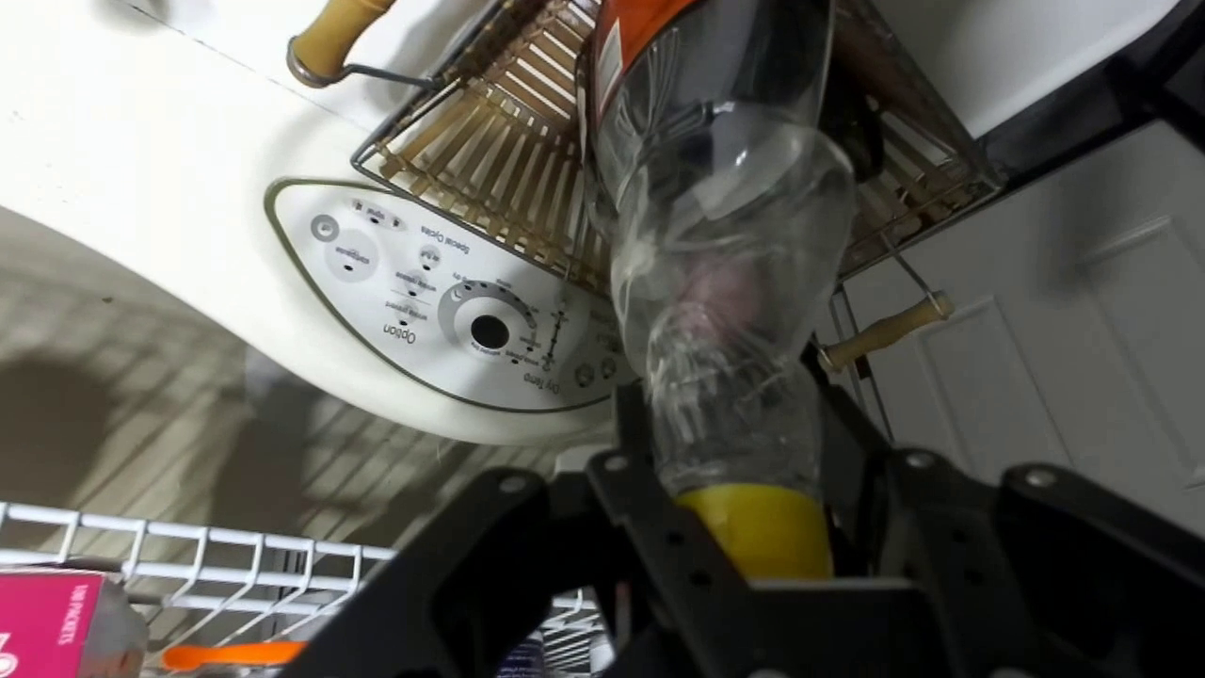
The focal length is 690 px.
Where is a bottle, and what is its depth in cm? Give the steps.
Position in the image: (717, 172)
Edge pixels: (611, 296), (833, 280)
Span in pixels = sqrt((833 - 611)^2 + (296 - 280)^2) = 223 px
Physical span ≈ 5.9 cm
Distance = focal length * physical span / span in pixels = 690 * 5.9 / 223 = 18.3 cm
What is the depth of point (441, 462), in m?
0.823
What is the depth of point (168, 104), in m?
0.420
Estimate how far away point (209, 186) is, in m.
0.436
